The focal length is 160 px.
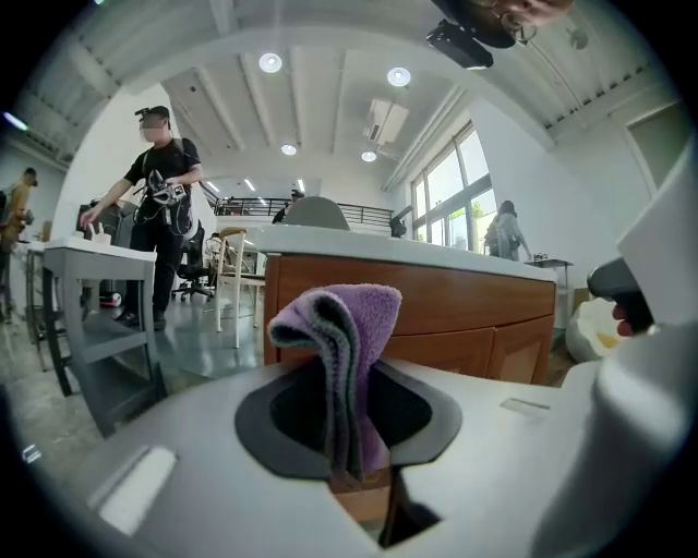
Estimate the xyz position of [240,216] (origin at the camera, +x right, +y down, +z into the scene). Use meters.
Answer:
(-3.944, -2.185, 5.163)

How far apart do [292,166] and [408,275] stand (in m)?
6.781

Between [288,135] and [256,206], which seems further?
[256,206]

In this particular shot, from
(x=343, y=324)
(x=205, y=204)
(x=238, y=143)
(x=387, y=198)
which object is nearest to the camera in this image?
(x=343, y=324)

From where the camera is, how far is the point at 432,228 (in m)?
4.768

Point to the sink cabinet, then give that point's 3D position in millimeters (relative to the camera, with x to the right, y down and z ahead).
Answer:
(459, 317), at (131, 49, 170)

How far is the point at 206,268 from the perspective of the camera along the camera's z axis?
1.943 m

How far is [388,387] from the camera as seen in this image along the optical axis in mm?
72

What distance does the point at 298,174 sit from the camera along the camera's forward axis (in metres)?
5.399

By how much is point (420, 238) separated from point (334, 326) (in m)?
5.955

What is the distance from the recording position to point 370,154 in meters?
5.046

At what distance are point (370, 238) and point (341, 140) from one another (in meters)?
6.580

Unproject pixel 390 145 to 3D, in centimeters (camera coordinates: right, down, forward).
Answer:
(146.8, -459.4, 478.4)

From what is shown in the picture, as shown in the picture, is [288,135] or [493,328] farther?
[288,135]

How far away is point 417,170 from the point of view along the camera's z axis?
509.4cm

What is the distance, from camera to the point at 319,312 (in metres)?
0.078

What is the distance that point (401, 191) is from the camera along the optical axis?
604.7 cm

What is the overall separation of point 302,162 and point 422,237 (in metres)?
5.060

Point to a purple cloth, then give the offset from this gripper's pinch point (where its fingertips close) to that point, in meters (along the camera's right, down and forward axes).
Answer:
(347, 326), offset (-0.009, -0.029, -0.033)

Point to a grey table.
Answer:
[98, 268]
